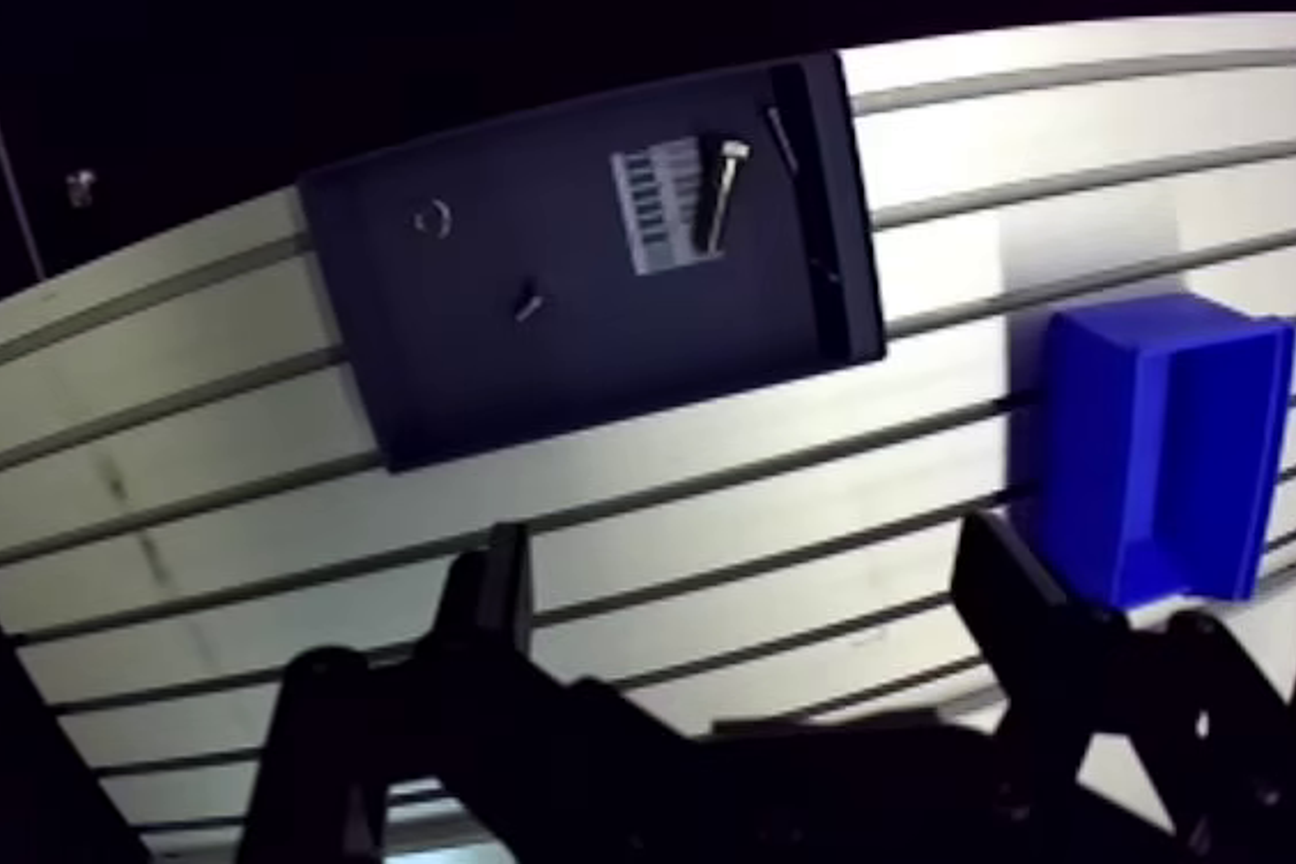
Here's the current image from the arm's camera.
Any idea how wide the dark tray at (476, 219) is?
about 12.9 centimeters
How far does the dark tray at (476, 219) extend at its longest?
about 20.7 centimeters
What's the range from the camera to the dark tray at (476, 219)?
about 34.0 centimeters
